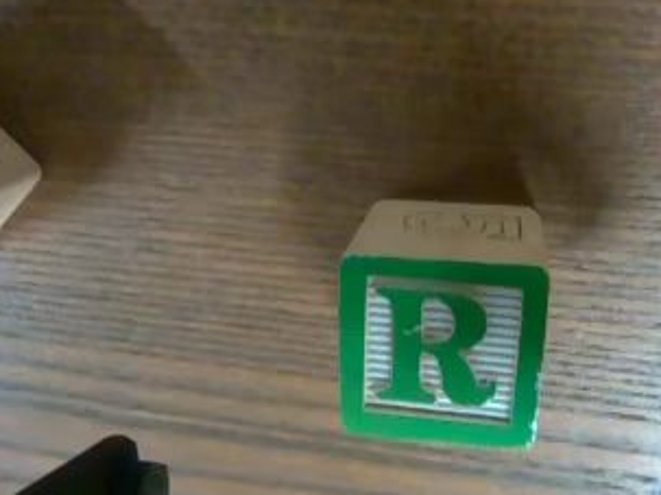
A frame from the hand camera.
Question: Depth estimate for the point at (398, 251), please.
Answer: 104 mm

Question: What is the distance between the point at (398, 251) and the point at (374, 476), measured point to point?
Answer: 66 mm

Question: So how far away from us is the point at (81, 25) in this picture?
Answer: 134 mm

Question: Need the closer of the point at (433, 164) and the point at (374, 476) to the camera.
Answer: the point at (433, 164)

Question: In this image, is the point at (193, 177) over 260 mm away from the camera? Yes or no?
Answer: no

